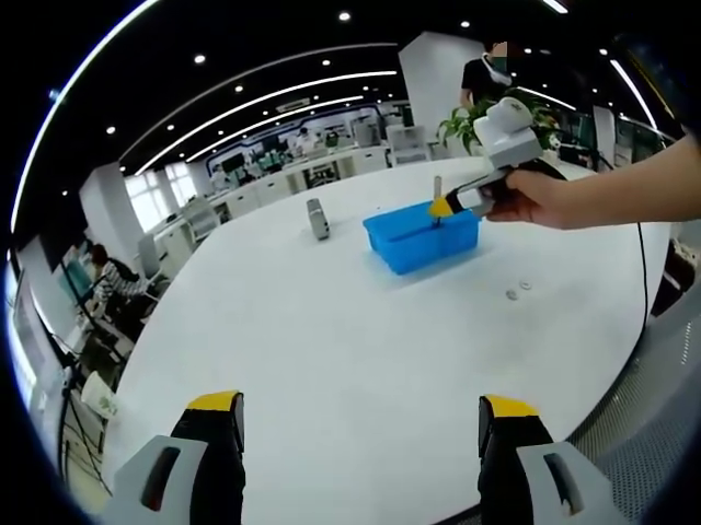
From where this photo was taken, how far away is the blue container at pixel 422,242?
Options: 66 cm | 31 cm
=> 31 cm
What is the depth value of the spot at 478,275?
Options: 29 cm | 50 cm
=> 29 cm
which is deeper the spot at 288,111 or the white table at pixel 330,328
Options: the spot at 288,111 | the white table at pixel 330,328
=> the spot at 288,111
Does the spot at 187,197 appear deeper in the image than the spot at 306,308?
Options: Yes | No
=> Yes
Estimate depth: the spot at 432,292.
Options: 5 cm | 29 cm | 17 cm | 10 cm
=> 29 cm
please estimate depth for the spot at 341,111
Options: 429 cm | 1459 cm | 791 cm
=> 429 cm
Straight-line distance, the white table at pixel 330,328 to the blue container at pixel 422,242?
Options: 17 cm | 6 cm | 10 cm
=> 17 cm
Camera-to-spot at 252,147 range?
Options: 1169 cm | 709 cm | 261 cm | 430 cm
=> 430 cm
